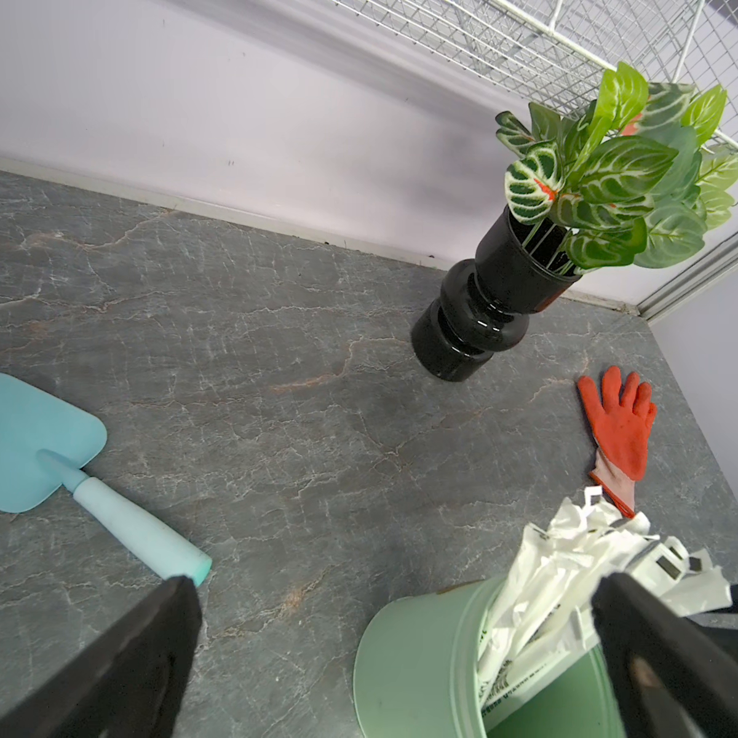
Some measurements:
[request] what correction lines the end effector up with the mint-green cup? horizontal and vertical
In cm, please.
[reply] right: 1.4 cm / down: 16.9 cm
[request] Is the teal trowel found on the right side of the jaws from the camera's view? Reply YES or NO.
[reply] NO
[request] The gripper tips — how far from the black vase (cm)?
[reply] 31.7 cm
